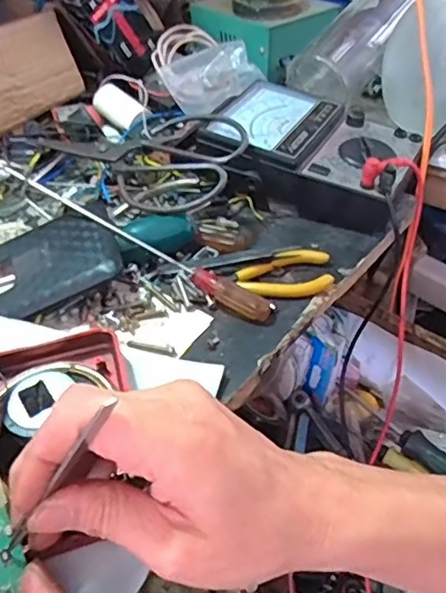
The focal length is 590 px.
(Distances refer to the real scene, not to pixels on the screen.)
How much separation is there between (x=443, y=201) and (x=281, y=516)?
13.76 inches

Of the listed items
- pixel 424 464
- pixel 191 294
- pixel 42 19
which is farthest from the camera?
pixel 42 19

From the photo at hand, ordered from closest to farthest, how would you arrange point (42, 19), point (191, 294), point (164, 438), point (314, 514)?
1. point (164, 438)
2. point (314, 514)
3. point (191, 294)
4. point (42, 19)

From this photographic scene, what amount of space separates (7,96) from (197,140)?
7.73 inches

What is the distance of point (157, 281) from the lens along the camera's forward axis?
417mm

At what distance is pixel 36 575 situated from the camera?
0.843ft

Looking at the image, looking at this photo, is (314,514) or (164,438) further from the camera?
(314,514)

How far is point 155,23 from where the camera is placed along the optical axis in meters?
0.650

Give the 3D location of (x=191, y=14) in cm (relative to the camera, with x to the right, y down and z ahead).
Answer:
(-3.5, -31.4, 64.1)

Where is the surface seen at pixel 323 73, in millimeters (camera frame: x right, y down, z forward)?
(93, -207, 533)

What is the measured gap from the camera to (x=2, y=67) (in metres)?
0.521

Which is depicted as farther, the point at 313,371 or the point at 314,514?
the point at 313,371

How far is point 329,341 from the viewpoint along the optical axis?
20.13 inches

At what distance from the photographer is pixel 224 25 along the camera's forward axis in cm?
60.2

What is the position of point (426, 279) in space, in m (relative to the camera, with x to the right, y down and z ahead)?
(0.202, -0.017, 0.577)

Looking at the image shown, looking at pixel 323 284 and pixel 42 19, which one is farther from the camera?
pixel 42 19

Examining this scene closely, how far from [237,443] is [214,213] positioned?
0.837 ft

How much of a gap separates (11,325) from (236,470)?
7.95 inches

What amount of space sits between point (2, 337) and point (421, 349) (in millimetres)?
318

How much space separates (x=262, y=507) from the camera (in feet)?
0.807

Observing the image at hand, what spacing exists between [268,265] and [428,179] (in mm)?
185

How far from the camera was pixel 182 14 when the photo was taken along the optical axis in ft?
2.183

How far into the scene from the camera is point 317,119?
484 millimetres
